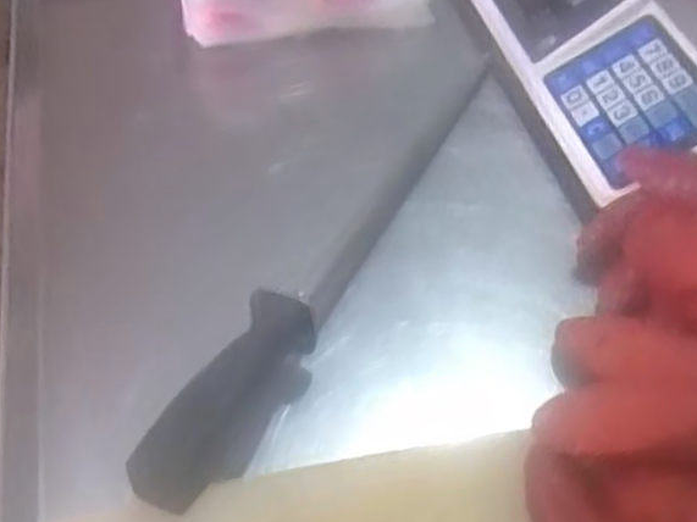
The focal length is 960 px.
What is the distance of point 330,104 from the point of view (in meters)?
0.67

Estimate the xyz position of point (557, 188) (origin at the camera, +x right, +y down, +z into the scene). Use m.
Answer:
(0.137, -0.048, 0.632)

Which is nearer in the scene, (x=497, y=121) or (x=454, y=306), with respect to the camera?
(x=454, y=306)

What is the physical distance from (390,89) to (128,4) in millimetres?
227

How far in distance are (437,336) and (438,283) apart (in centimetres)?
3.5

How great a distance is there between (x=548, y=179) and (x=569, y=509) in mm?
274

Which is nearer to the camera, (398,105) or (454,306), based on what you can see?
(454,306)

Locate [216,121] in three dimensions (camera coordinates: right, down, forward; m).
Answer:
(-0.099, -0.105, 0.716)

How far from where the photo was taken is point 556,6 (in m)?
0.68

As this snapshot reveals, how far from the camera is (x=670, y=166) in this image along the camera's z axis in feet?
1.78

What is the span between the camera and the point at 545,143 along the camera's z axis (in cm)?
65.6

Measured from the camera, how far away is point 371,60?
27.74 inches

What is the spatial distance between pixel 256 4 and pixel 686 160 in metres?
0.33

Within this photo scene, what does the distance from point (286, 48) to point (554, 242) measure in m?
0.26

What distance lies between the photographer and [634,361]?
47.1 cm

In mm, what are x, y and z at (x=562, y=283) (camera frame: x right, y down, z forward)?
(125, 12, 566)

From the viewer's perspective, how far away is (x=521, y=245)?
0.58 m

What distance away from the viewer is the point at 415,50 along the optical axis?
72.1 centimetres

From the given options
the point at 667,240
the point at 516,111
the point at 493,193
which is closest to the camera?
the point at 667,240

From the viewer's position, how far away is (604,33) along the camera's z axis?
64.5cm

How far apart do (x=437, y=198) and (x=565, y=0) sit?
0.628 feet

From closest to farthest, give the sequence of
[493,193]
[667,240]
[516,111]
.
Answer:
[667,240] → [493,193] → [516,111]
